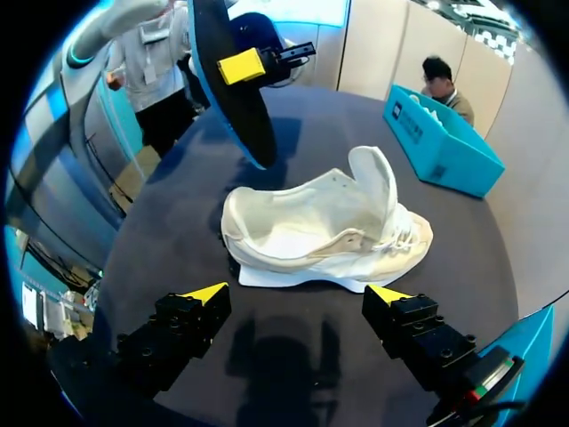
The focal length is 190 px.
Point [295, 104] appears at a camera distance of 558 millimetres.
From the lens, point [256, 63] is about 106 millimetres away.
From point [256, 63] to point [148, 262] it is 310 millimetres.
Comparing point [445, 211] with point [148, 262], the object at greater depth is point [445, 211].
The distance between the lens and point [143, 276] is 214 millimetres.
